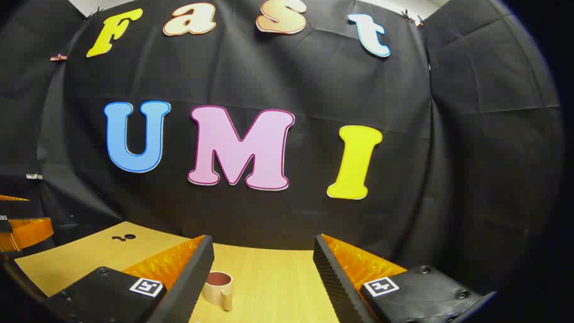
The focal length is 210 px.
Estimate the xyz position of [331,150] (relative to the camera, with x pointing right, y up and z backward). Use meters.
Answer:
(0.159, 0.042, -0.709)

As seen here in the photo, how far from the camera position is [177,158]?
64.9 cm

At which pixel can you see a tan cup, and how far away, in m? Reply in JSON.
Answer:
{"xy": [219, 289], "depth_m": 0.348}

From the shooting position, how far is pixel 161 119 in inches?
23.94

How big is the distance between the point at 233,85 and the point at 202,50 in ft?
0.698

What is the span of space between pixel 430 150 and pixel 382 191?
338mm

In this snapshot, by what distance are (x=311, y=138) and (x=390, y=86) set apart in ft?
1.475

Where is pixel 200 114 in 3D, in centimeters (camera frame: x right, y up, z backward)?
(-29.3, 18.3, -63.1)

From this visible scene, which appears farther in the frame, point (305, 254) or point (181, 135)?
point (305, 254)

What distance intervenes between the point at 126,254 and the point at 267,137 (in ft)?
2.409

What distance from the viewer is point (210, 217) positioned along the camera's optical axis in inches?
28.04

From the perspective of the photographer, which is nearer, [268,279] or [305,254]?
[268,279]

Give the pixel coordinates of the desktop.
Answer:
(274, 307)

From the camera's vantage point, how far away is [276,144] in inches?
26.64

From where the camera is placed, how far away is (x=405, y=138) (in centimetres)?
74.7

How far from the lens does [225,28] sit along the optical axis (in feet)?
1.970

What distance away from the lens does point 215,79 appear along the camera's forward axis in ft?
2.056

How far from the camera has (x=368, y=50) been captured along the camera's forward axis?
0.712 m

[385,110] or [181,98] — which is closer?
[181,98]
